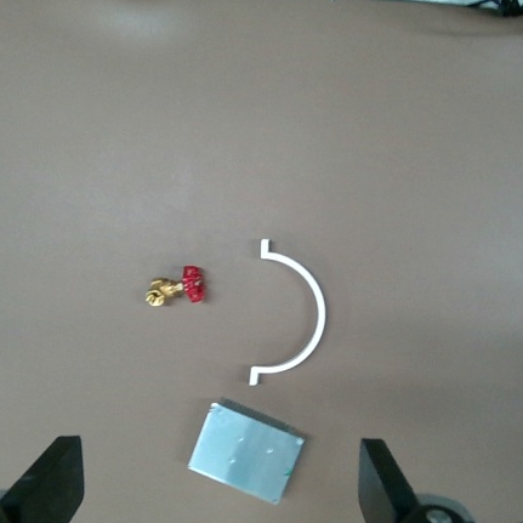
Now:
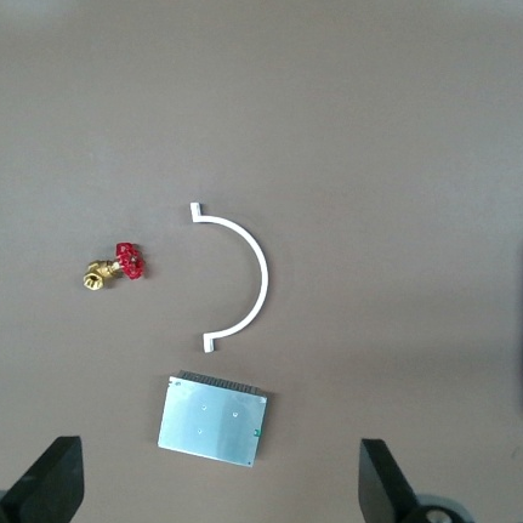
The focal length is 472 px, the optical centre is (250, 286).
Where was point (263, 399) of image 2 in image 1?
[300, 441]
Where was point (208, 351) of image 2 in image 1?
[252, 384]
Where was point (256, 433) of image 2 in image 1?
[287, 472]
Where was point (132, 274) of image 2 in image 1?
[194, 298]
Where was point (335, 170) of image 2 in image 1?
[407, 231]
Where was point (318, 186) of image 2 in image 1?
[388, 243]
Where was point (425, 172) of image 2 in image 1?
[494, 248]
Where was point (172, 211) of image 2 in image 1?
[242, 243]
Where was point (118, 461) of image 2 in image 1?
[145, 474]
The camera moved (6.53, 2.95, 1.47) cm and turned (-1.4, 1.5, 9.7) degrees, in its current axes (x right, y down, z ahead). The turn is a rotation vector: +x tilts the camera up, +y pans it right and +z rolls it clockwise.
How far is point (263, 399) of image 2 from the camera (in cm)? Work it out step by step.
Match in image 1: (300, 441)
Lens distortion: small
With the camera's turn undone = (300, 441) rotated by (1.4, -1.5, -9.7) degrees = (311, 418)
Shift in x = 311 - 263 = 48 px
Pixels from centre = 311 - 250 = 61 px
Depth = (focal length × move right - pixels from centre × move ahead) / shift = (472 × 6.53 - 61 × 1.47) / 48 = (3082.16 - 89.67) / 48 = 2992.49 / 48 = 62.3 cm
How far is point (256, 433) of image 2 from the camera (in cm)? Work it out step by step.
Match in image 1: (287, 472)
Lens distortion: small
With the camera's turn undone = (287, 472) rotated by (1.4, -1.5, -9.7) degrees = (304, 451)
Shift in x = 304 - 256 = 48 px
Pixels from centre = 304 - 250 = 54 px
Depth = (focal length × move right - pixels from centre × move ahead) / shift = (472 × 6.53 - 54 × 1.47) / 48 = (3082.16 - 79.38) / 48 = 3002.78 / 48 = 62.6 cm
